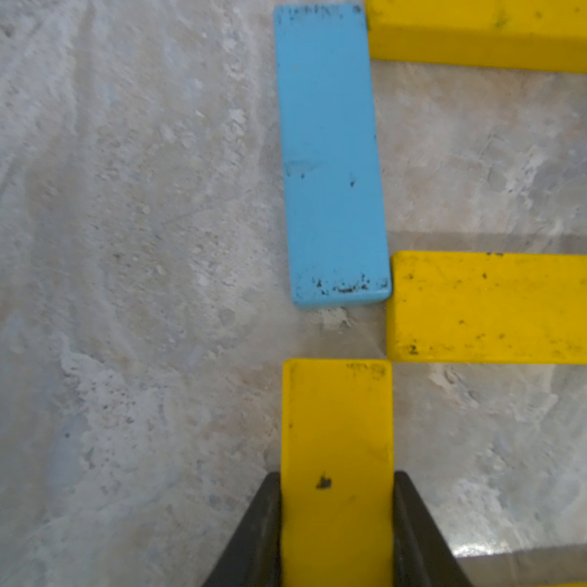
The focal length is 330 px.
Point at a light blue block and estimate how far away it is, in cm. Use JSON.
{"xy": [336, 227], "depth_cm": 9.4}
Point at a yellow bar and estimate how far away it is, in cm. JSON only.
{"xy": [473, 306], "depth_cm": 9.3}
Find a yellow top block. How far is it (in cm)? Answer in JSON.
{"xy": [554, 35], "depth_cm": 10.2}
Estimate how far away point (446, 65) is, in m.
0.116
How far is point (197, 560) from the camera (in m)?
0.097
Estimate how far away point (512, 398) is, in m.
0.105
